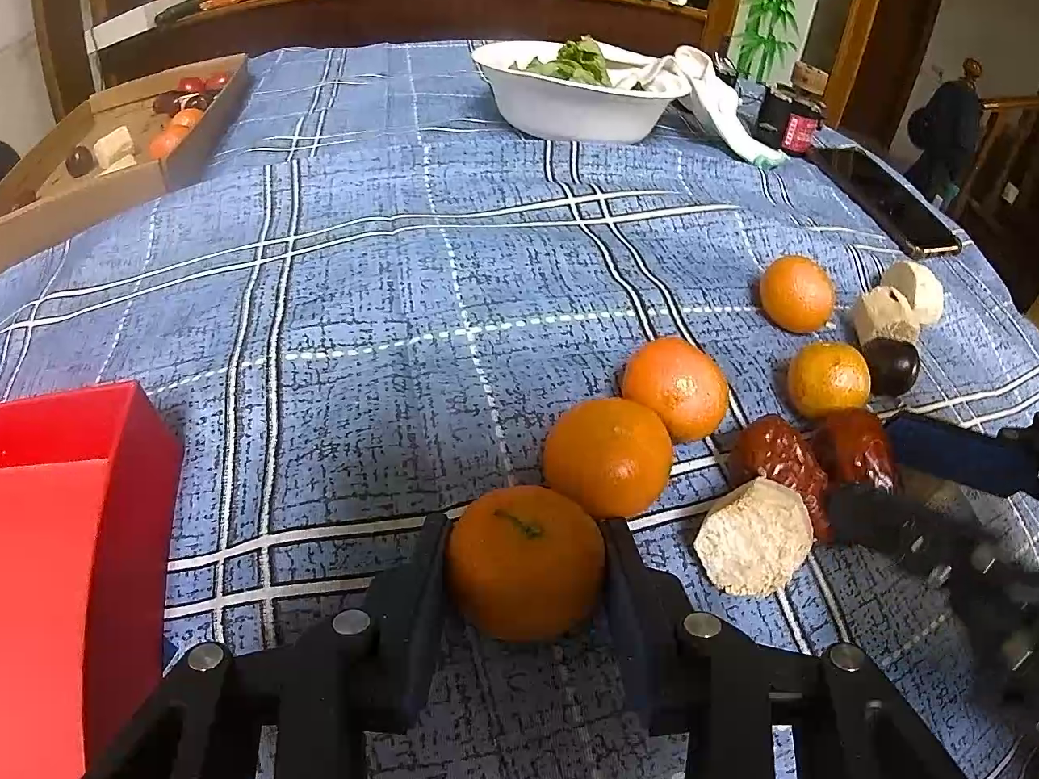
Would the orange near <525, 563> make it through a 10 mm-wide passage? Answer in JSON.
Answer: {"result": false}
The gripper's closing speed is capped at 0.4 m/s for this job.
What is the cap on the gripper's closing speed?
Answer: The closing speed is capped at 0.4 m/s.
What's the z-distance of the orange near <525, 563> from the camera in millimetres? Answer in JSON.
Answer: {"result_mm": 95}
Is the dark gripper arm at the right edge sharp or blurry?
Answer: Blurry, from motion
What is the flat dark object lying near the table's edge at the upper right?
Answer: It looks like a smartphone lying on the tablecloth.
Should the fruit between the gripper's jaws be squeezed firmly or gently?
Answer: Gently
